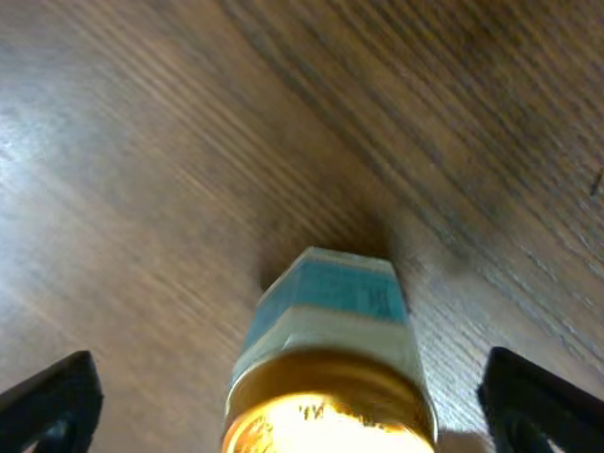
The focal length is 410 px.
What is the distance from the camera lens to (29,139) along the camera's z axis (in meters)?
0.109

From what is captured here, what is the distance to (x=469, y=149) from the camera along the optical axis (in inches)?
3.81

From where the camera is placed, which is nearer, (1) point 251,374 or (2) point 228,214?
(1) point 251,374

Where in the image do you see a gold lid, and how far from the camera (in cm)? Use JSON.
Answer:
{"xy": [324, 365], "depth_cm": 6.9}

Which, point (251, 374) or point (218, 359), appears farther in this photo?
point (218, 359)

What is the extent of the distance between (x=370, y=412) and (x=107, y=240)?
0.090 m

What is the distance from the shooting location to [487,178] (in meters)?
0.099

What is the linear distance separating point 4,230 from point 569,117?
15.5cm

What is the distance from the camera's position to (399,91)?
0.094 metres

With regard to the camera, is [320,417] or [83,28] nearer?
[320,417]

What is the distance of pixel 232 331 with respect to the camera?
0.410 feet

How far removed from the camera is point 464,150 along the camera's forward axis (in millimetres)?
97

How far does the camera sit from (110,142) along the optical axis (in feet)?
0.350

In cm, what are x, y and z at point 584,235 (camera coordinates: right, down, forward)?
(7.0, 0.2, 10.2)

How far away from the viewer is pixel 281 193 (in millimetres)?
106

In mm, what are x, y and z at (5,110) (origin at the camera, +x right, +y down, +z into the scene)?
(-79, -31, 107)

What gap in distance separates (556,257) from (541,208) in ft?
0.048
